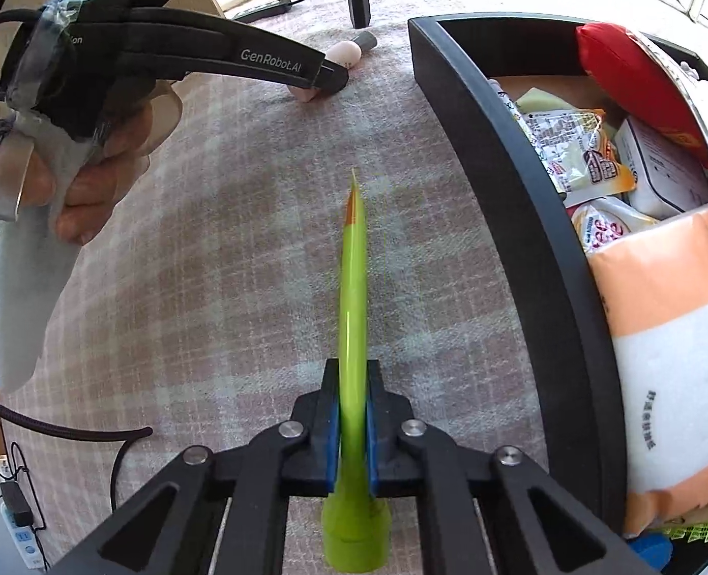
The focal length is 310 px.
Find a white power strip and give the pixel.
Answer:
(21, 533)

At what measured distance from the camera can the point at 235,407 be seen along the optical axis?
15.8 centimetres

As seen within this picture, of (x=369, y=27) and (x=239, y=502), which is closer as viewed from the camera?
(x=239, y=502)

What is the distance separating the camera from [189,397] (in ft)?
0.542

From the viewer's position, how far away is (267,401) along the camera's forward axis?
15.5 cm

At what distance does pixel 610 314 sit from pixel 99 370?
316 millimetres

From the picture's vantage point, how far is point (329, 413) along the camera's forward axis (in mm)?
88

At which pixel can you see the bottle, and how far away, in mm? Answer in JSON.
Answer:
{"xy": [347, 52], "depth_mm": 183}

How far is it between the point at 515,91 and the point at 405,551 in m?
0.291

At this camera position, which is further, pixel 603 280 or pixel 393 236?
pixel 393 236

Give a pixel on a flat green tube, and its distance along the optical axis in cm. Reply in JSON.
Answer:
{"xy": [354, 304], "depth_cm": 11.1}

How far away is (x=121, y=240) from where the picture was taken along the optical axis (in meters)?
0.210

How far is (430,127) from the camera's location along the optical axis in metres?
0.172

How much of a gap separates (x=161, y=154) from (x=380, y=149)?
0.195 metres

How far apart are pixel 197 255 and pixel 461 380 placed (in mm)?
173

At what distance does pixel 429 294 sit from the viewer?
15.1cm

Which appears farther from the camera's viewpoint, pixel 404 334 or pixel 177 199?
pixel 177 199

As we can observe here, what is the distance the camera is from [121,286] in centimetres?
19.8

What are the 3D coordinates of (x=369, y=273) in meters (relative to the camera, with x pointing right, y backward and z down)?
(0.008, -0.160, -0.007)

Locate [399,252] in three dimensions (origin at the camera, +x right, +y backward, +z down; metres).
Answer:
(0.023, -0.159, -0.018)
